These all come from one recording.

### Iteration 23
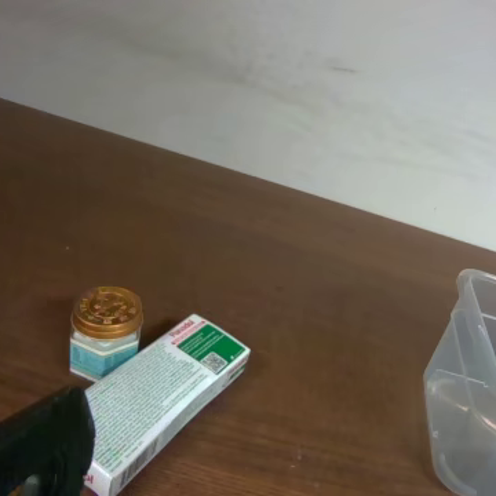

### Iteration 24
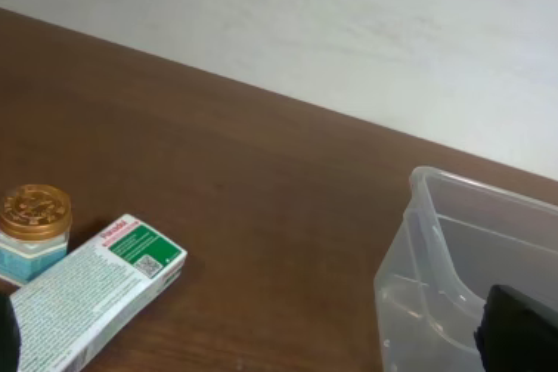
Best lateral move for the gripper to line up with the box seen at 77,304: left.
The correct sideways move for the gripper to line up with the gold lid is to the left.
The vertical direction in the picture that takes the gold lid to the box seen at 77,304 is down.
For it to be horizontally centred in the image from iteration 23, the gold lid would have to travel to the right.
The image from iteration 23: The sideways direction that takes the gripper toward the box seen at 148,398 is left.
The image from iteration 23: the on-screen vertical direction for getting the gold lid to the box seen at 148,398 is down
